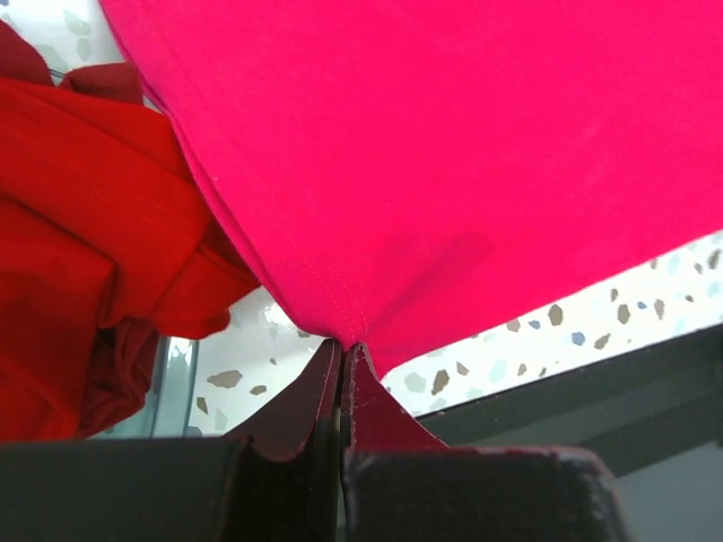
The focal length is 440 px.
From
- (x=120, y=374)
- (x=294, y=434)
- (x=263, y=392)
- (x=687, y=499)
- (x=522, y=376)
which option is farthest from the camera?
(x=687, y=499)

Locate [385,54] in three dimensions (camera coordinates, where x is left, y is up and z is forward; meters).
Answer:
(-0.010, 0.124, 0.247)

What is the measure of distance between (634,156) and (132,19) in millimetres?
295

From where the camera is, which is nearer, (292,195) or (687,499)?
(292,195)

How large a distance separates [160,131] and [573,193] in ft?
0.739

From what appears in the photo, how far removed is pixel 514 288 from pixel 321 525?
0.214 meters

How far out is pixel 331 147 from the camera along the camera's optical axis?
24.5cm

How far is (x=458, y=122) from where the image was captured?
25.6cm

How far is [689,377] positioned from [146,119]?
474 mm

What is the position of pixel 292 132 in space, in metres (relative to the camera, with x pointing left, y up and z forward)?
(0.042, 0.078, 0.243)

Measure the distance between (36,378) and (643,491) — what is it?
1.557 ft

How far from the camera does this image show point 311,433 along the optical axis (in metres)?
0.073

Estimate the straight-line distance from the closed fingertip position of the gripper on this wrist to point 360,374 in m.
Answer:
0.042

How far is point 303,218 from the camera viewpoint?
23.8 cm

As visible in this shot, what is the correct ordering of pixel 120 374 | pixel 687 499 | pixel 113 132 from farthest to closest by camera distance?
1. pixel 687 499
2. pixel 120 374
3. pixel 113 132

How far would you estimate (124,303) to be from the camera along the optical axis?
0.621ft

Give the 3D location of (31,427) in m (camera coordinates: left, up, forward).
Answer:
(0.149, -0.068, 0.193)

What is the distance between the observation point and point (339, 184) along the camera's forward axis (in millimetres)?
245

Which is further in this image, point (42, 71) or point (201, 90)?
point (201, 90)

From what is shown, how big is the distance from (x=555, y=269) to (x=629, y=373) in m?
0.188

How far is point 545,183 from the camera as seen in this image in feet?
0.859

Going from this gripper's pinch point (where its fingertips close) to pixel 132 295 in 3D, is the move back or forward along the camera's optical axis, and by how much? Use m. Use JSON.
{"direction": "forward", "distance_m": 0.037}

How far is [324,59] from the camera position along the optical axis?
9.56 inches

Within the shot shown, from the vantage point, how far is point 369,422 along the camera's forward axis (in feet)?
0.260

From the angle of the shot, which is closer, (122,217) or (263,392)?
(122,217)

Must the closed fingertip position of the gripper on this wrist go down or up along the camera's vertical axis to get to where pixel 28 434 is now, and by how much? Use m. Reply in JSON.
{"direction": "down", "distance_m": 0.046}

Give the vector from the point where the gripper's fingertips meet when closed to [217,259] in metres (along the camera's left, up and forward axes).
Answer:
(0.057, 0.031, 0.040)
